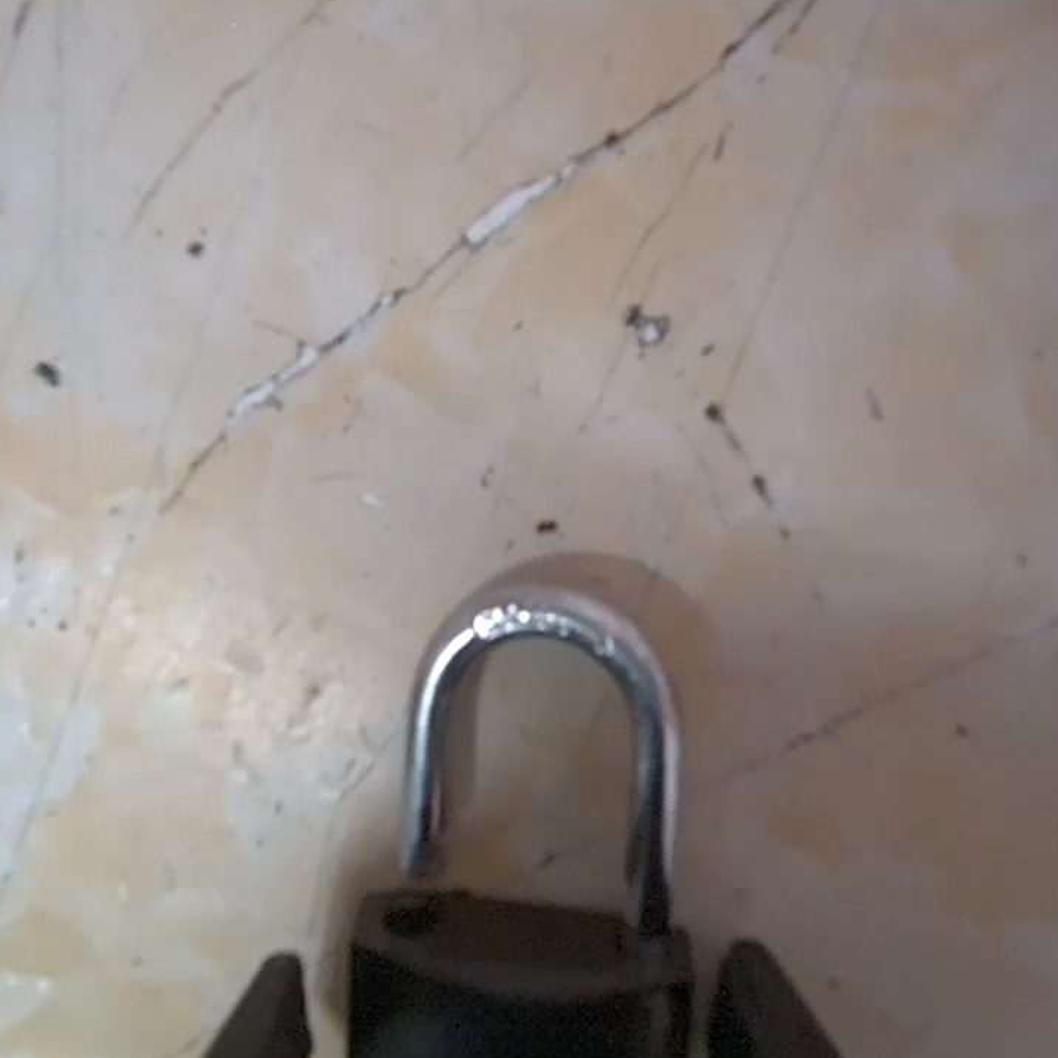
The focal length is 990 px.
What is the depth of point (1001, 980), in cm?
9.4
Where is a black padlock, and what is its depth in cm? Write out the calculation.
Position in the image: (519, 1012)
Edge pixels: (356, 921), (684, 936)
Apparent span = sqrt((684 - 356)^2 + (936 - 921)^2) = 328 px
Physical span ≈ 3.1 cm
Depth = focal length * physical span / apparent span = 990 * 3.1 / 328 = 9.4 cm
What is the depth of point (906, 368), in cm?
8.9
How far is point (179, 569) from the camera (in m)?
0.100
